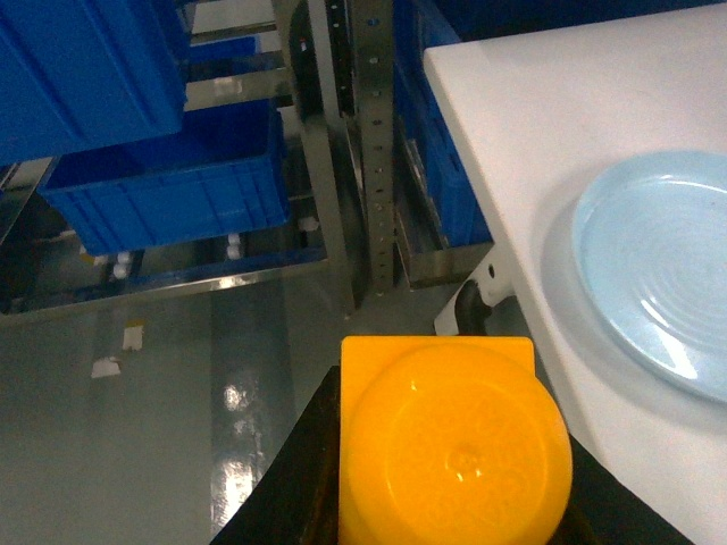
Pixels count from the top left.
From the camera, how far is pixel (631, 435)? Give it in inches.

It's roughly 10 inches from the lens.

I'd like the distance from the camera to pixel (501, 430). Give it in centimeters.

Around 6 centimeters.

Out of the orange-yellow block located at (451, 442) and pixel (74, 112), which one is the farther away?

Farther: pixel (74, 112)

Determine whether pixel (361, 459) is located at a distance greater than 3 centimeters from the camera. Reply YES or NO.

YES

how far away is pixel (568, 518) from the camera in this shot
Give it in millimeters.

I'd say 63 millimeters.

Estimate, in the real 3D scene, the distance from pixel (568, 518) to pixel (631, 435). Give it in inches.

Looks like 8 inches.

